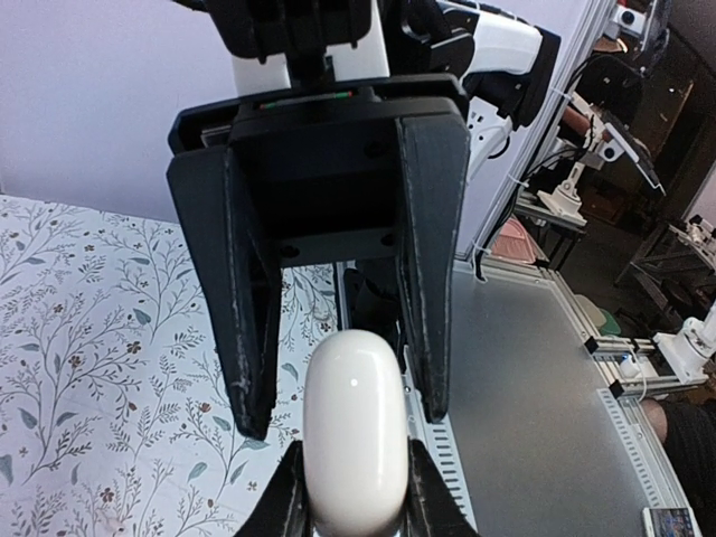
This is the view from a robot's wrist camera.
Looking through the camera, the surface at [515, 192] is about 66.0 cm away.
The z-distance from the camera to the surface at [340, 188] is 13.1 cm.
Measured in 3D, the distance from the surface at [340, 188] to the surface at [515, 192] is 61.9 cm.
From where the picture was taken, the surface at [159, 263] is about 50.8 cm away.
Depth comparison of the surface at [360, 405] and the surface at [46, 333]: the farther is the surface at [46, 333].
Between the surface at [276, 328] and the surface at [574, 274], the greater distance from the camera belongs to the surface at [574, 274].
